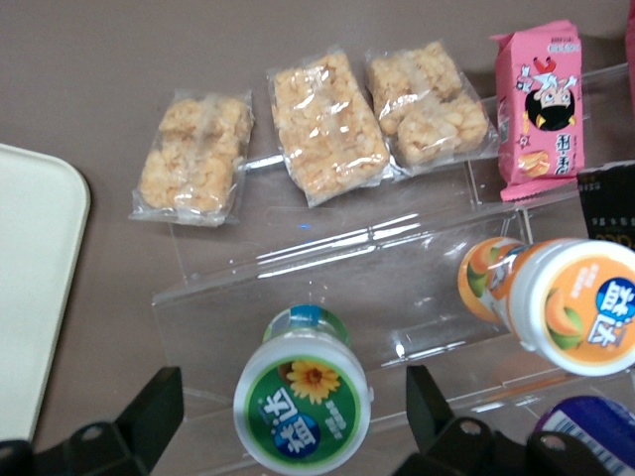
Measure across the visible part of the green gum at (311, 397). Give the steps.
Physical size ≈ 5.4 cm
Edge pixels: (248, 361), (367, 429)
Apparent size = √((367 - 248)² + (429 - 361)²) = 137 px
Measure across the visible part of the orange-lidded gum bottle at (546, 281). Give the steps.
Physical size ≈ 4.8 cm
Edge pixels: (545, 357), (547, 241)
Apparent size = √((547 - 545)² + (357 - 241)²) = 116 px
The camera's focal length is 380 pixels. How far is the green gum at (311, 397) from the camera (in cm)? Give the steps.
Distance from the camera = focal length · physical size / apparent size = 380 · 5.4 / 137 = 15.0 cm
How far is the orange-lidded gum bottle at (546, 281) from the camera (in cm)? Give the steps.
Distance from the camera = focal length · physical size / apparent size = 380 · 4.8 / 116 = 15.7 cm
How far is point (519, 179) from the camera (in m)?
0.261
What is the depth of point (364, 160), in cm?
26.2
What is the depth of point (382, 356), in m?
0.318
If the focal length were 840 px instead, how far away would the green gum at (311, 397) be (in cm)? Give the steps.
Distance from the camera = focal length · physical size / apparent size = 840 · 5.4 / 137 = 33.1 cm
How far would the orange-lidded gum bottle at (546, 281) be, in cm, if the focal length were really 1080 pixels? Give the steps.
Distance from the camera = focal length · physical size / apparent size = 1080 · 4.8 / 116 = 44.7 cm
